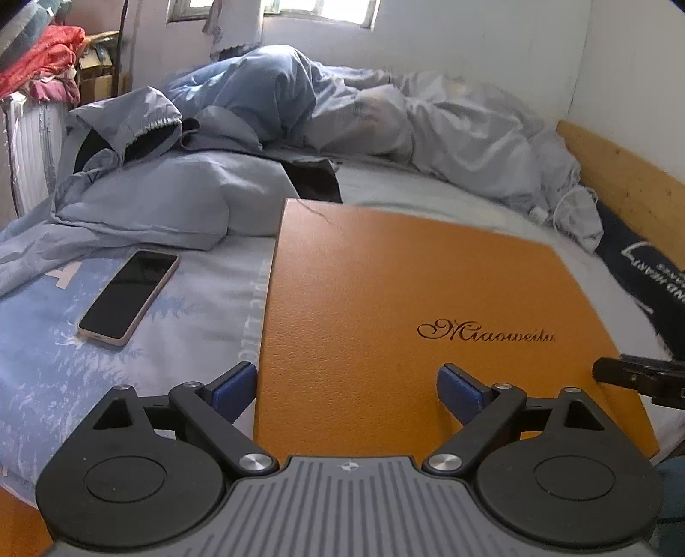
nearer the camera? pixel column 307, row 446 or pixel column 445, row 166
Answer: Pixel column 307, row 446
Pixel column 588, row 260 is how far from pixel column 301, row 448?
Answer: 87.1 cm
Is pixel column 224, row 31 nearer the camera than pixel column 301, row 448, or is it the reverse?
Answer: Pixel column 301, row 448
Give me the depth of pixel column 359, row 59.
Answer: 98.6 cm
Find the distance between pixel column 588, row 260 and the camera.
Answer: 68.1 cm
